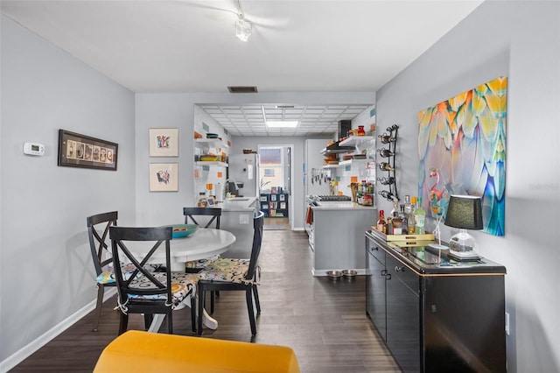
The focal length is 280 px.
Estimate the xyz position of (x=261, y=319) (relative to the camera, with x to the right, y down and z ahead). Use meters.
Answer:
(-0.18, 1.26, 2.67)

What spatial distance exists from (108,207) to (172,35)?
204cm

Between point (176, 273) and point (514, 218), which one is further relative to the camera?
point (176, 273)

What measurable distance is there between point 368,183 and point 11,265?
158 inches

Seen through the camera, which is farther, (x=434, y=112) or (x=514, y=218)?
(x=434, y=112)

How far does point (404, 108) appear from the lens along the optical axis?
3035 millimetres

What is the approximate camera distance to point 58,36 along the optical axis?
229 cm

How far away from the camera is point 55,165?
2.43 meters

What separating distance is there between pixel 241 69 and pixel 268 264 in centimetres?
283

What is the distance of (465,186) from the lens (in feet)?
6.52

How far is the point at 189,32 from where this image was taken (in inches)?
88.0

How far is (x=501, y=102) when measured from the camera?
169 centimetres

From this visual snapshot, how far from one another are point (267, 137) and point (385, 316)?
5.65 m

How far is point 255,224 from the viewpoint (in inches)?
94.7

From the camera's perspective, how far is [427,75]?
2559 millimetres

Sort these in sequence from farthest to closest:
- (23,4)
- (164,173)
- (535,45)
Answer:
(164,173) → (23,4) → (535,45)

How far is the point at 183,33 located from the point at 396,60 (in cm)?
202

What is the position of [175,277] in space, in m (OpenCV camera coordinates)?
(-0.88, 0.76, 2.36)

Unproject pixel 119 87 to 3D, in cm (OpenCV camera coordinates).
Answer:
(-196, -121, 342)

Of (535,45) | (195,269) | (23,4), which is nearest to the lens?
(535,45)

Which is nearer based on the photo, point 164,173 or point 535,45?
point 535,45

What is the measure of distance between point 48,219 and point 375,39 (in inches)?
124

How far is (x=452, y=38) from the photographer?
219cm
